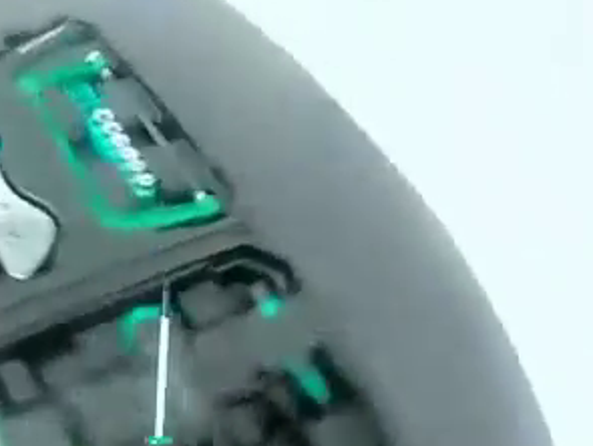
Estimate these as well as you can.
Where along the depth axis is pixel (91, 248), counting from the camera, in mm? 197
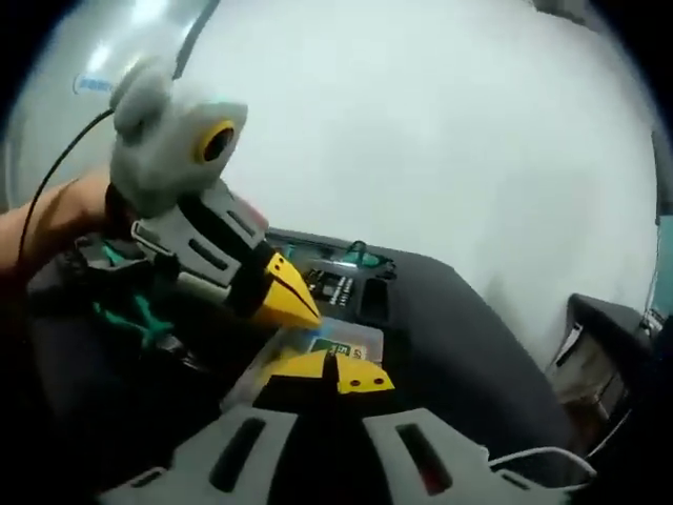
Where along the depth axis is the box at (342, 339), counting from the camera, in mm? 150
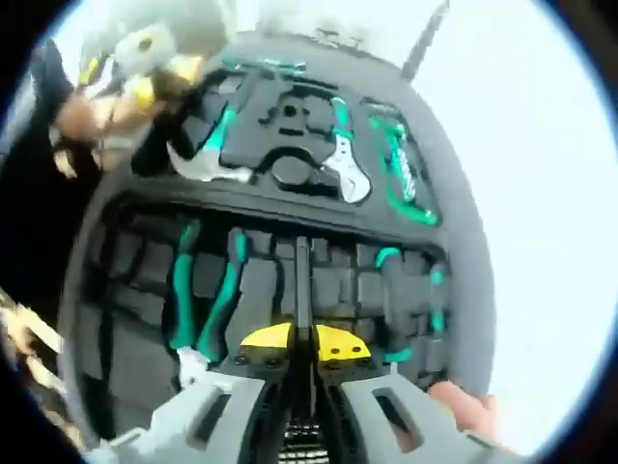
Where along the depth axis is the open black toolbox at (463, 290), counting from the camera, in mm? 205
